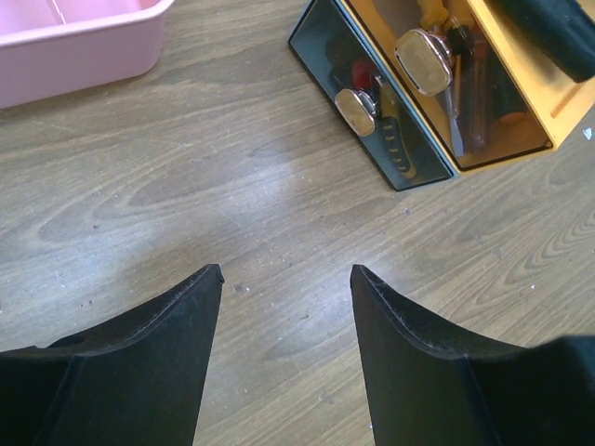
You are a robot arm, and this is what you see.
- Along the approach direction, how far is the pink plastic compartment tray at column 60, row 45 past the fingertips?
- Around 10.4 centimetres forward.
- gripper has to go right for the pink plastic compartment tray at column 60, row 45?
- no
